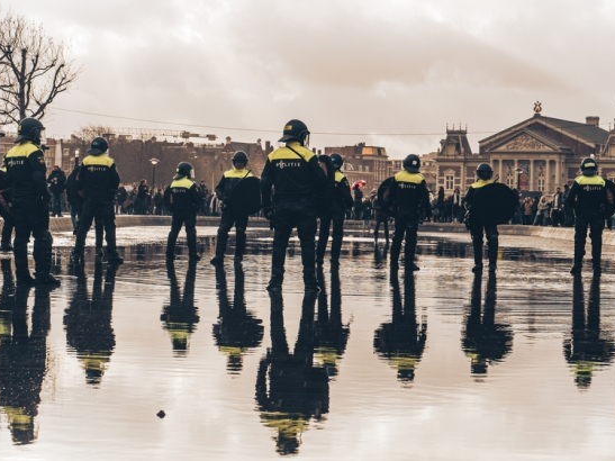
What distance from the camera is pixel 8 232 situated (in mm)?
18941

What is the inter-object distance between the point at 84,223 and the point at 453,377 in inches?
425

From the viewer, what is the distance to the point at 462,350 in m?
7.78

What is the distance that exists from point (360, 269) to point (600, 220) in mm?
3329

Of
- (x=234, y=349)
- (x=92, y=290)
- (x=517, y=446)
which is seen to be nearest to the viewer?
(x=517, y=446)

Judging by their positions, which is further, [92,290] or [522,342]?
[92,290]

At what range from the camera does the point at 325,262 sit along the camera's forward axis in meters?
17.9

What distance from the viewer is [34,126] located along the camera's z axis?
12573 mm

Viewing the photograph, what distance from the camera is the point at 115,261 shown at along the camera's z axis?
1666 cm

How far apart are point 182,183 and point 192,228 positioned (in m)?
0.73

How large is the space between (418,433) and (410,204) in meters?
11.8

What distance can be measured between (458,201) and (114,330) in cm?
4049

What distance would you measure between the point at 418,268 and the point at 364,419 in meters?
11.3

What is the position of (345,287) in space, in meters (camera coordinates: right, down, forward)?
(0.41, 0.61, 13.05)

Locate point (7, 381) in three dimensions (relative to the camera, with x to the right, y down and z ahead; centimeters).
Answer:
(-152, 77, 620)

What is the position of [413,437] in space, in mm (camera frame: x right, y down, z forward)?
(432, 847, 4966)

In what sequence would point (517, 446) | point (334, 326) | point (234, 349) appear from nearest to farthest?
point (517, 446)
point (234, 349)
point (334, 326)

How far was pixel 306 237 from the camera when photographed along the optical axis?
39.7 ft

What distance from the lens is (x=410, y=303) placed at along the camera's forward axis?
11165 millimetres

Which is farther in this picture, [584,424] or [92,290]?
[92,290]

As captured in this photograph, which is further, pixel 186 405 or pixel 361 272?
pixel 361 272

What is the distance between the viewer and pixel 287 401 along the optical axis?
5749 millimetres

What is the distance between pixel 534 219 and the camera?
1807 inches
